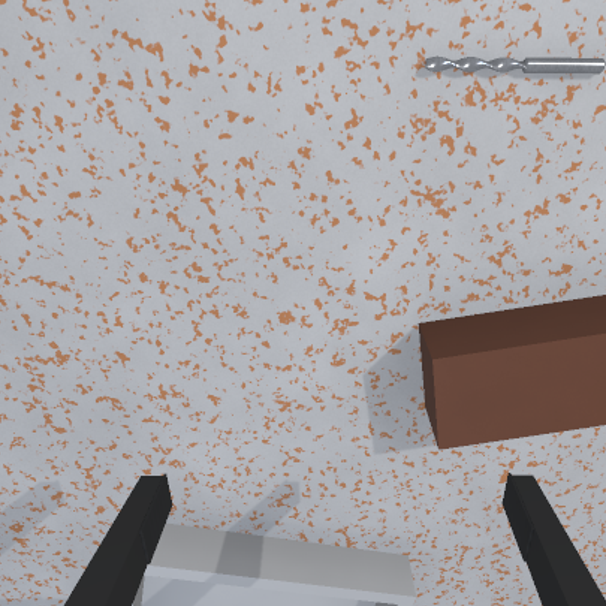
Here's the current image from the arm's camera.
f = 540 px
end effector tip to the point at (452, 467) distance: 12.6 cm
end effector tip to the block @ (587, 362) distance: 11.1 cm
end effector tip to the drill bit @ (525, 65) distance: 14.7 cm
